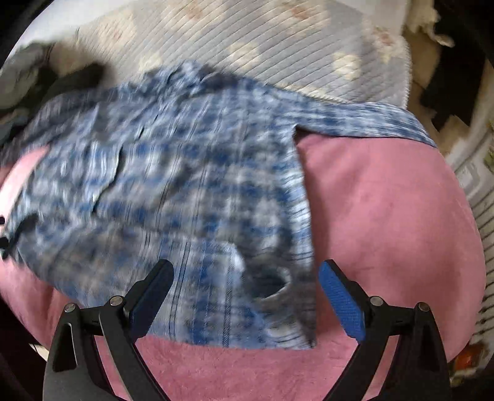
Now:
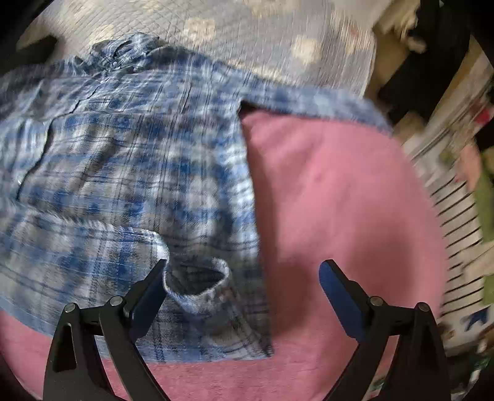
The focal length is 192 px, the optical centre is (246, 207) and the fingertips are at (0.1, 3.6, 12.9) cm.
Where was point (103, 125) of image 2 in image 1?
[174, 153]
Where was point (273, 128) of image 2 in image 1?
[325, 151]
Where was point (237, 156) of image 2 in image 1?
[296, 179]
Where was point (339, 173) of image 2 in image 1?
[385, 191]
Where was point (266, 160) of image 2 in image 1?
[321, 182]
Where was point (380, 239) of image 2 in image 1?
[419, 252]
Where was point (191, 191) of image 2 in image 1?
[258, 211]
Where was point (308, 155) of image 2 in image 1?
[357, 175]
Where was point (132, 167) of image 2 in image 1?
[206, 191]
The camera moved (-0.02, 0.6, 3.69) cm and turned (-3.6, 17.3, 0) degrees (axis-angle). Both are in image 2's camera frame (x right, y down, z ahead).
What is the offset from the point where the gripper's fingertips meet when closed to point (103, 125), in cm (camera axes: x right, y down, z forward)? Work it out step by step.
Same point in image 1: (174, 153)
Lens distortion: too large to triangulate
Depth ~ 15.5 cm
Right of the camera ~ -16.2 cm
Down from the camera ~ -9.4 cm
From the fingertips = (right, down, depth) - fingertips = (-16.2, -9.4, 15.5) - (0.1, 3.6, 12.9) = (-16.3, -13.0, 2.6) cm
Would closing now pinch that exact spot? no
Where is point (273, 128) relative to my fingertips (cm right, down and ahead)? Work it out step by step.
Same point in image 1: (325, 151)
Lens distortion: small
Corrected for the turn = (325, 151) rotated by (3.6, -17.3, 0) degrees = (264, 142)
Parallax in y = 142 - 128 = 14 px
Pixels from centre = 142 - 207 = -65 px
Depth = (focal length * move down - pixels from centre * move ahead) / parallax = (192 * 0.6 - (-65) * 3.69) / 14 = (115.2 - (-239.85)) / 14 = 355.05 / 14 = 25.4 cm
Right of the camera ~ 3.8 cm
Down from the camera ~ -11.4 cm
From the fingertips = (right, down, depth) - fingertips = (3.8, -11.4, 25.4) - (0.1, 3.6, 12.9) = (3.7, -15.0, 12.5) cm
Would closing now pinch that exact spot? no
